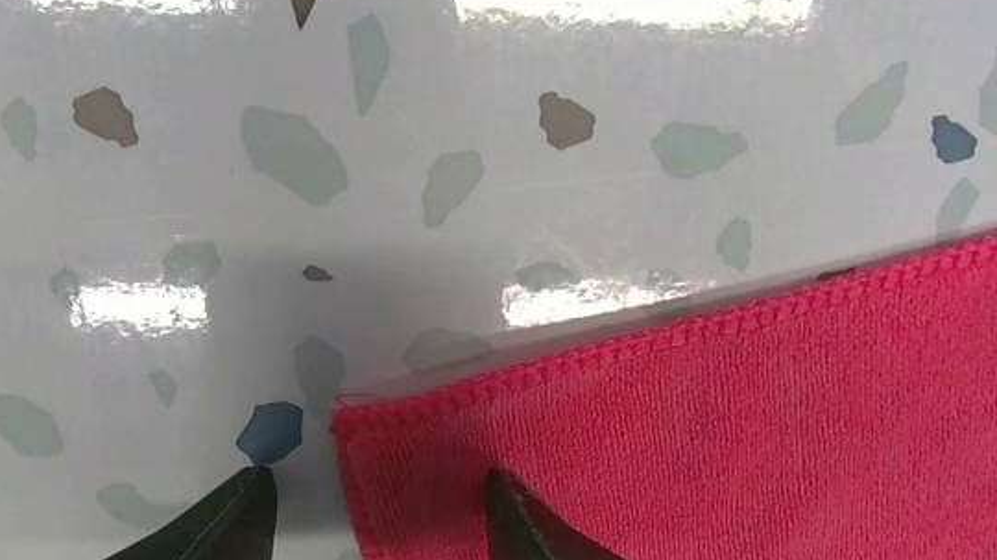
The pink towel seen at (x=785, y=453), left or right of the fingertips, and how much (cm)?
Right: 8.8 cm
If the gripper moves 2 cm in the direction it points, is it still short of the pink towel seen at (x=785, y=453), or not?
No
